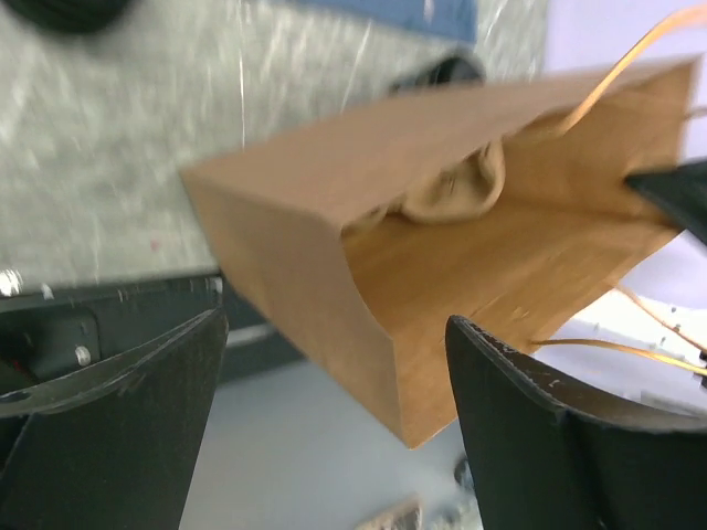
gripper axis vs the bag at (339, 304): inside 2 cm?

no

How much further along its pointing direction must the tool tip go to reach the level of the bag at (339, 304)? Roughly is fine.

approximately 3 cm

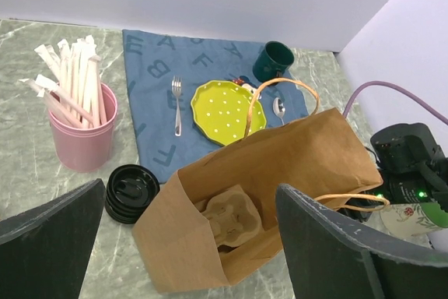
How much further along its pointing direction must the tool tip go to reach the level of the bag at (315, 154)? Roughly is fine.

approximately 21 cm

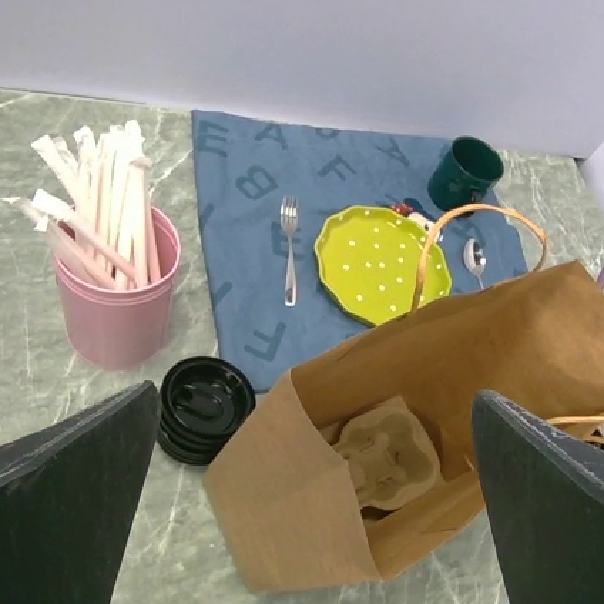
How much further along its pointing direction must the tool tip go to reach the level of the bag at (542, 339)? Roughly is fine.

approximately 21 cm

